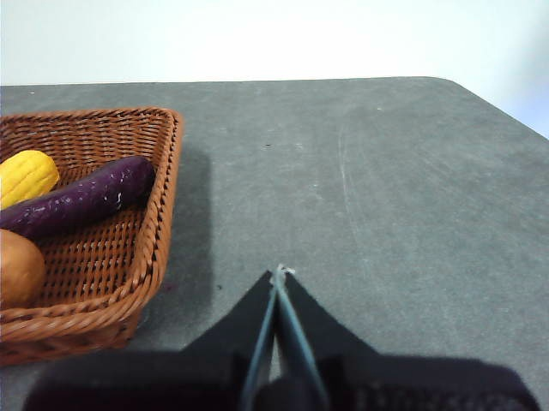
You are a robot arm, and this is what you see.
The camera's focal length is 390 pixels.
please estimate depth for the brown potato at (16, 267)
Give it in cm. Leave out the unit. 22.0
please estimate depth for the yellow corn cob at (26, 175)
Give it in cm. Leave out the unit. 31.9
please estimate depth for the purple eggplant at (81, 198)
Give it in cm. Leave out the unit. 29.1
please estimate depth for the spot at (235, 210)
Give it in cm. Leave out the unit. 37.1
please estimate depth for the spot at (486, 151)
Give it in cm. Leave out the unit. 48.9
